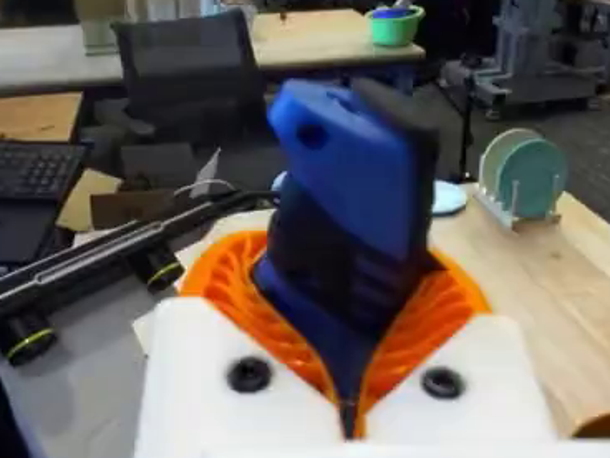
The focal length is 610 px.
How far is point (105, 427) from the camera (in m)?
0.266
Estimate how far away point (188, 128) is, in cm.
218.3
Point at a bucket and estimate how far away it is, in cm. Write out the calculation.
Position in the image: (393, 22)
Edge pixels: (372, 28), (417, 25)
Size in the image = sqrt((417 - 372)**2 + (28 - 25)**2) = 45 px
Actual size ~ 20.3 cm
Depth = focal length * actual size / size in the image = 610 * 20.3 / 45 = 275.2 cm
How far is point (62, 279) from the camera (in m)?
0.263
